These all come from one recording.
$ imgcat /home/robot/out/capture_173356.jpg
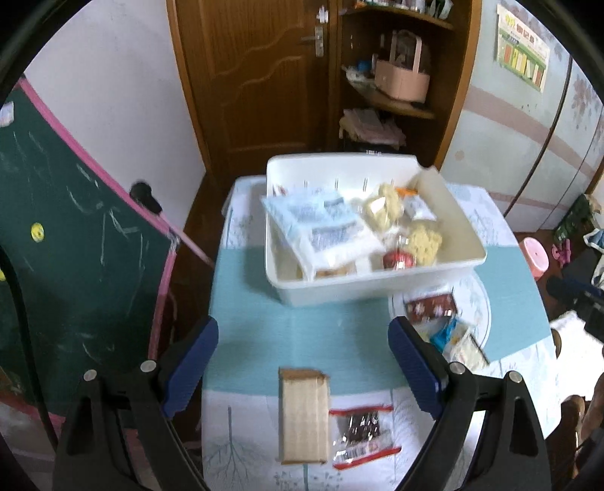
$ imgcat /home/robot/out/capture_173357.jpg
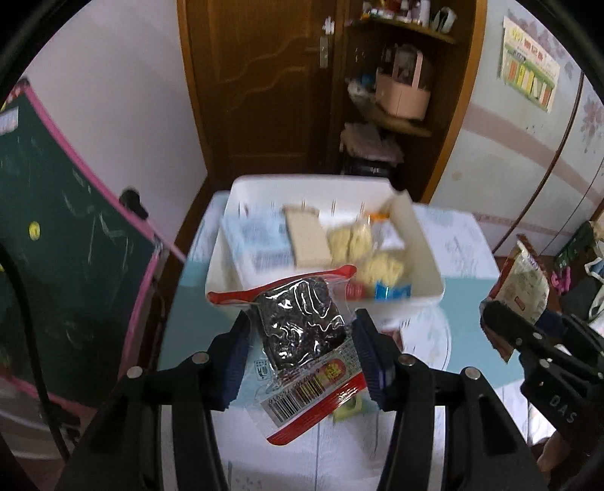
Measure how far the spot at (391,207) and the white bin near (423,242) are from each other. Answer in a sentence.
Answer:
The distance of the spot at (391,207) from the white bin near (423,242) is about 13.2 centimeters.
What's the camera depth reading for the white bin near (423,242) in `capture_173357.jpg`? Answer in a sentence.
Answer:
Looking through the camera, the white bin near (423,242) in `capture_173357.jpg` is about 32.8 centimeters away.
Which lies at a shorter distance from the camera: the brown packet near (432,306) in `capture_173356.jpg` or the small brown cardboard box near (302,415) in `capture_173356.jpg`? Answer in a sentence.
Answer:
From the camera's viewpoint, the closer of the brown packet near (432,306) in `capture_173356.jpg` and the small brown cardboard box near (302,415) in `capture_173356.jpg` is the small brown cardboard box.
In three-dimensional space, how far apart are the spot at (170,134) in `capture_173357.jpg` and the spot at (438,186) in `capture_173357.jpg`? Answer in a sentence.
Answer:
The real-world distance between the spot at (170,134) in `capture_173357.jpg` and the spot at (438,186) in `capture_173357.jpg` is approximately 135.2 centimeters.
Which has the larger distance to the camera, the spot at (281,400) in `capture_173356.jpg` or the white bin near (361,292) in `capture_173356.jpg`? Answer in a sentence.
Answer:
As for the spot at (281,400) in `capture_173356.jpg` and the white bin near (361,292) in `capture_173356.jpg`, the farther away is the white bin near (361,292) in `capture_173356.jpg`.
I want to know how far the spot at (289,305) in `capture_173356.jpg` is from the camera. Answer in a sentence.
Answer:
The depth of the spot at (289,305) in `capture_173356.jpg` is 31.5 centimeters.
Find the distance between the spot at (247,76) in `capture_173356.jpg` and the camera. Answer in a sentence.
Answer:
Looking through the camera, the spot at (247,76) in `capture_173356.jpg` is about 101.0 centimeters away.
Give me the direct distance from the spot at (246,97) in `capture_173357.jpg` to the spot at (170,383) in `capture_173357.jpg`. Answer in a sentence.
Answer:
The estimated distance from the spot at (170,383) in `capture_173357.jpg` to the spot at (246,97) in `capture_173357.jpg` is 148.3 centimeters.
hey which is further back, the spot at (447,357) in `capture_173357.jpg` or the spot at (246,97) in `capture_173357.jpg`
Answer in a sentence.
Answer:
Between the spot at (447,357) in `capture_173357.jpg` and the spot at (246,97) in `capture_173357.jpg`, the greater distance from the camera belongs to the spot at (246,97) in `capture_173357.jpg`.
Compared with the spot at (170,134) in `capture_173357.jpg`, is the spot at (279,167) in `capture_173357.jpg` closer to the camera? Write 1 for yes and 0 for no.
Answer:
0
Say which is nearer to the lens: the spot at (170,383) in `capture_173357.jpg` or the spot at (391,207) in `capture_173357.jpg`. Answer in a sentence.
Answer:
For the spot at (170,383) in `capture_173357.jpg` versus the spot at (391,207) in `capture_173357.jpg`, closer to the camera is the spot at (170,383) in `capture_173357.jpg`.
